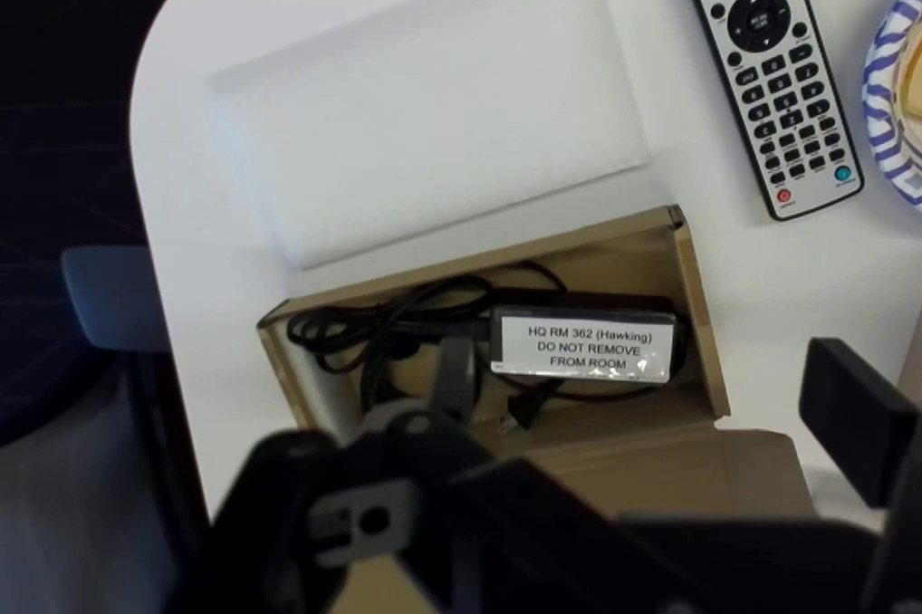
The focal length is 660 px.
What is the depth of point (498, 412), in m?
0.446
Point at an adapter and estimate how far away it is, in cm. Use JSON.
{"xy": [585, 349], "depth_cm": 38.4}
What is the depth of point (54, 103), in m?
1.268
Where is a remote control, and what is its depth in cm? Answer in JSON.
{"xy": [778, 89], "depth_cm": 34.0}
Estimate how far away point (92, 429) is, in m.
0.773
